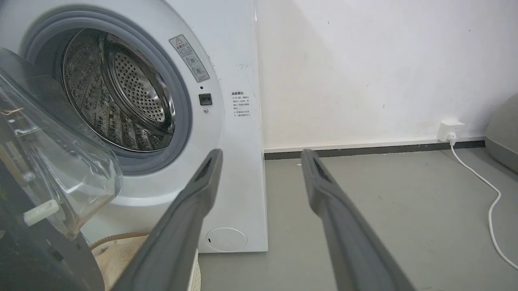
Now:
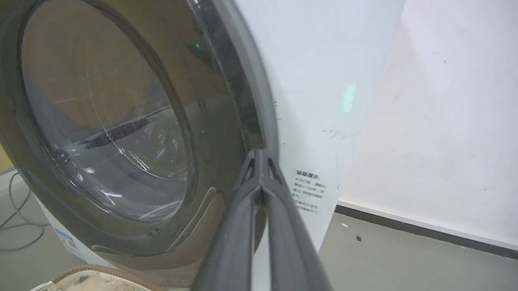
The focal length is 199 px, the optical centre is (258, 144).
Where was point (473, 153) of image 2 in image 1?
[367, 81]
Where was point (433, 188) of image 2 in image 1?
[350, 115]
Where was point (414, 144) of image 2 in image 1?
[326, 85]
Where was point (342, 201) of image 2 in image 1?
[294, 147]
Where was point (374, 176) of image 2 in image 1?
[307, 118]
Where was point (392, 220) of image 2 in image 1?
[330, 149]
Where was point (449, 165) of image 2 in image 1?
[354, 94]
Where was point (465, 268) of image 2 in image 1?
[389, 166]
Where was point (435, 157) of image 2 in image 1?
[343, 90]
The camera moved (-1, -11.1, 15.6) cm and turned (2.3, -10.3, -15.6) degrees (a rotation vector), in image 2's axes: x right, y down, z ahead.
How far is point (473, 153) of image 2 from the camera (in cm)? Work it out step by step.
Match in image 1: (367, 81)
Lens distortion: too large to triangulate
Depth by eye ≈ 58.1 cm
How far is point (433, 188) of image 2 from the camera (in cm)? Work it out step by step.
Match in image 1: (350, 115)
Lens distortion: too large to triangulate
Depth by eye ≈ 66.0 cm
